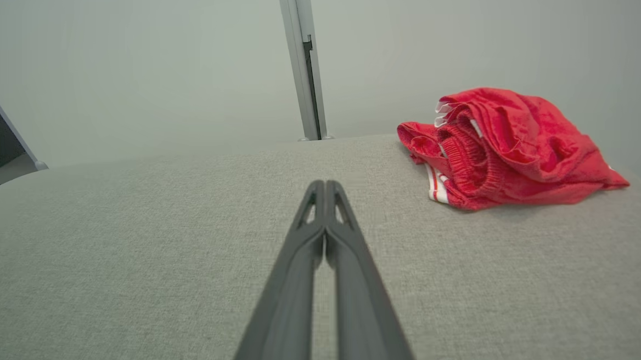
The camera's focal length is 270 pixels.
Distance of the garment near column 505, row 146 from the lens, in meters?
Roughly 0.236 m.
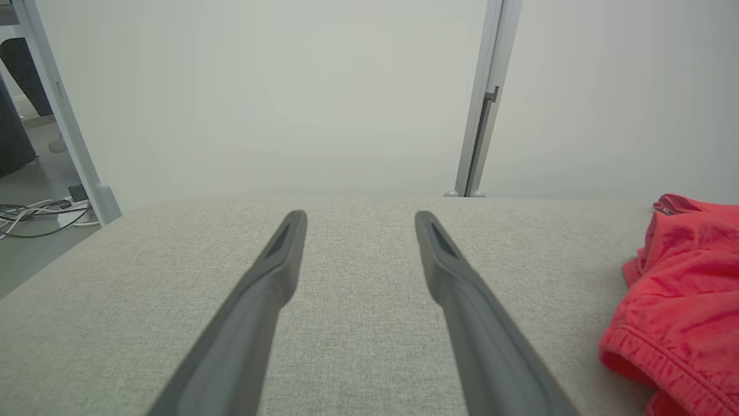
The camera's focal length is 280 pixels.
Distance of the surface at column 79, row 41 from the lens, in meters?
Roughly 0.611 m.
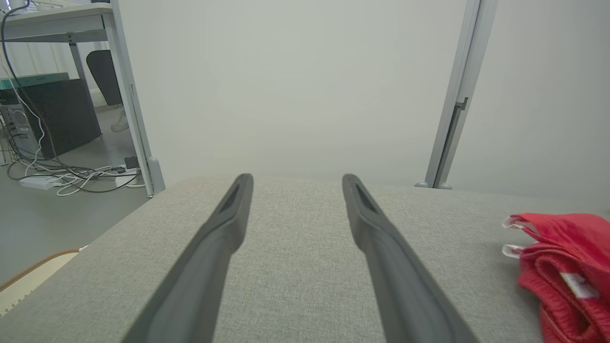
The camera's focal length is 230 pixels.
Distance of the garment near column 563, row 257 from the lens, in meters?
Roughly 0.200 m.
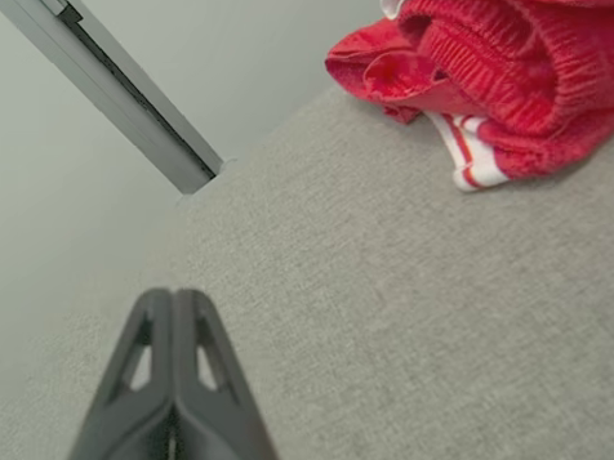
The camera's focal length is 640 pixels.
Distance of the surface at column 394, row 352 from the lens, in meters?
Roughly 0.234 m.
